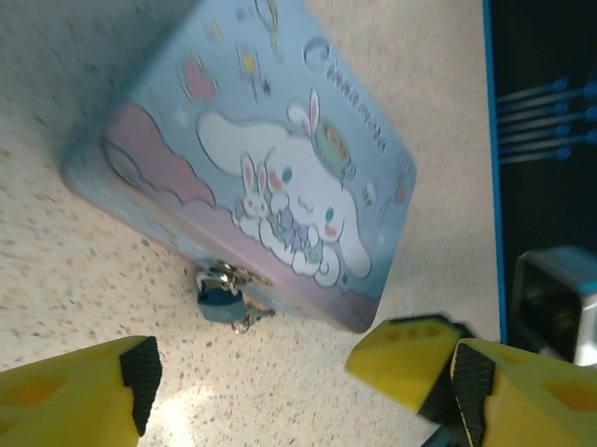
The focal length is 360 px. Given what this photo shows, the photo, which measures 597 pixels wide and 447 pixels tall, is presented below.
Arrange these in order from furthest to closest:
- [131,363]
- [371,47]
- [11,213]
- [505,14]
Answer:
[505,14] → [371,47] → [11,213] → [131,363]

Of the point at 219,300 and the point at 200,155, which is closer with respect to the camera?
the point at 200,155

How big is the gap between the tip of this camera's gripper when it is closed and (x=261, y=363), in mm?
173

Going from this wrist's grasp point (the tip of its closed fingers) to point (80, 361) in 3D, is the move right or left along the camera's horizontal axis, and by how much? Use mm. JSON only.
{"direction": "left", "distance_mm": 47}

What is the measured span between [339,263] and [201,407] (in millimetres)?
123

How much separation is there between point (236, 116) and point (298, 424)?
0.234 meters

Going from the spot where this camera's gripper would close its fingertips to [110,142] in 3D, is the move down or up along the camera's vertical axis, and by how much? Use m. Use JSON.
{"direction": "up", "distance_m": 0.060}

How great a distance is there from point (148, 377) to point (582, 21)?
763mm

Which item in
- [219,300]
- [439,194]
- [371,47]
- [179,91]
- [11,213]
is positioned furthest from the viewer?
[439,194]

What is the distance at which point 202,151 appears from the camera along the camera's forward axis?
0.140 metres

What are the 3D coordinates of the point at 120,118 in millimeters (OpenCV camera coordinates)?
(-59, -34, 119)

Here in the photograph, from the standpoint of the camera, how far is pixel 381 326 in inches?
8.44

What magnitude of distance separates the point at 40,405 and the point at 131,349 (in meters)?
0.022

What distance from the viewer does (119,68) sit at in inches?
7.53

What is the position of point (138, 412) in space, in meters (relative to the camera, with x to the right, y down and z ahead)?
(-0.037, 0.044, 0.084)

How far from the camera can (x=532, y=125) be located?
2.023ft

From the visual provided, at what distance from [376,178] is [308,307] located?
0.091 metres

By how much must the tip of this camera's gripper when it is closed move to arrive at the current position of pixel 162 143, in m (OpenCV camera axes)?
(-0.050, -0.062, 0.036)

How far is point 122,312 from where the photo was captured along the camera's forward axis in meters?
0.188

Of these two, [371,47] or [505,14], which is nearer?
[371,47]

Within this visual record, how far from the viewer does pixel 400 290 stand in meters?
0.383

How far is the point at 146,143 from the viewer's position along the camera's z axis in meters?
0.125

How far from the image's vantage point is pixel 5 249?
15.6 cm

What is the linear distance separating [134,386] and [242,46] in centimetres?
13.5

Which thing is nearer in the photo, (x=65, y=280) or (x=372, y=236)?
(x=65, y=280)

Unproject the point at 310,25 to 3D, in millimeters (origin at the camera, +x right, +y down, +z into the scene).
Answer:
(6, -101, 184)

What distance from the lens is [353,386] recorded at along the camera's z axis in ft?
1.055
